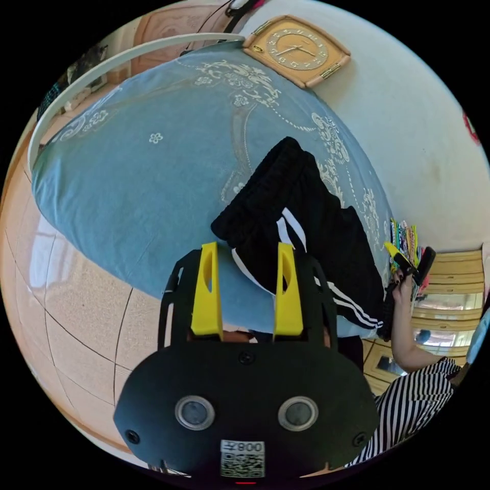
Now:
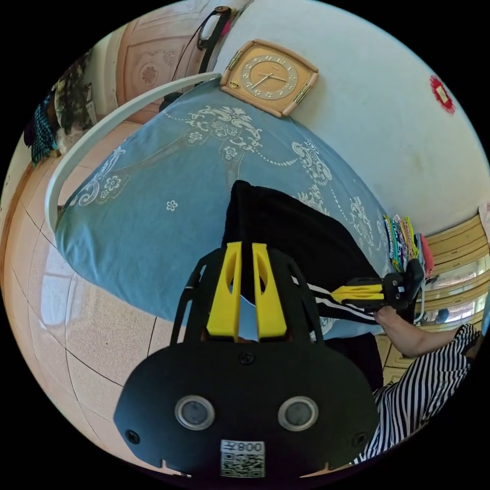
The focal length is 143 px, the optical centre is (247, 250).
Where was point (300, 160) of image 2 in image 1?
[318, 130]
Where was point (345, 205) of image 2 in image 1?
[359, 193]
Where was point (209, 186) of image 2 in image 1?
[207, 124]
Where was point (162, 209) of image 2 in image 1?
[143, 140]
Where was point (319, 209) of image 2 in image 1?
[333, 185]
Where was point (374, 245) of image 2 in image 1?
[379, 244]
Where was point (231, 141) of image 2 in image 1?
[244, 91]
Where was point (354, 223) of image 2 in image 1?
[365, 214]
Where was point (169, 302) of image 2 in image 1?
[125, 256]
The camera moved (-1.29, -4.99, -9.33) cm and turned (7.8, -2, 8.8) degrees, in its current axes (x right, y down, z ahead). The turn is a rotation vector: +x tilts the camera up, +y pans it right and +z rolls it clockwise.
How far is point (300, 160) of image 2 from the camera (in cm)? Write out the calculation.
In image 1: (318, 130)
Lens distortion: too large to triangulate
Estimated depth ~ 60.4 cm
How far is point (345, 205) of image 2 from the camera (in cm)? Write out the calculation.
In image 1: (359, 193)
Lens distortion: too large to triangulate
Estimated depth ~ 69.8 cm
